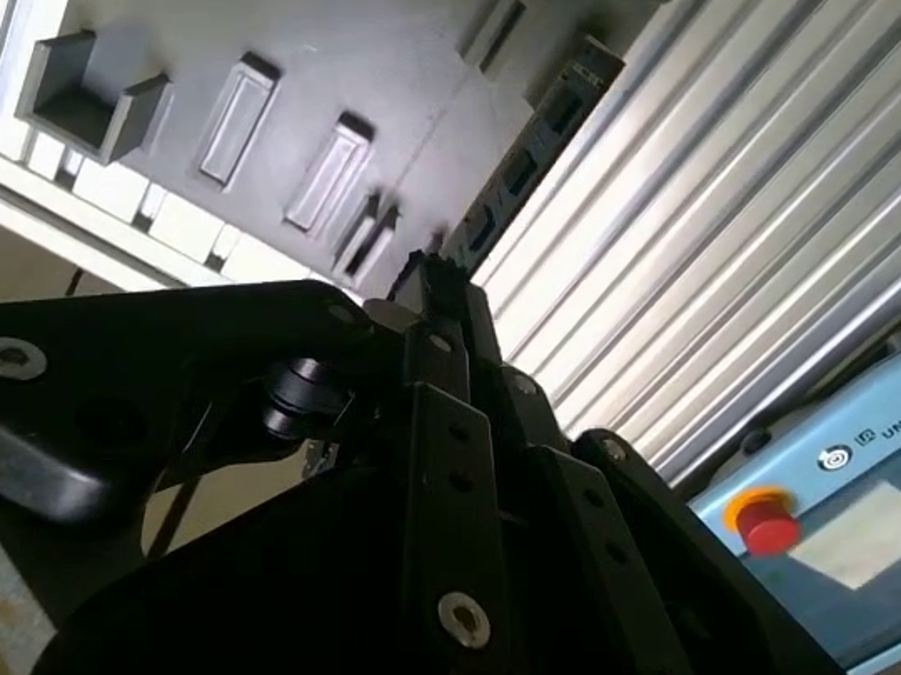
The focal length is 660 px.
Which one is deeper in the image, the ram @ [538, 149] or the red button @ [768, 520]? red button
Along its longest axis, how long is the ram @ [538, 149]? I need it in centimetres. 6.1
Give me the depth of the blue box @ [865, 459]. I need it in centimetres. 34.0
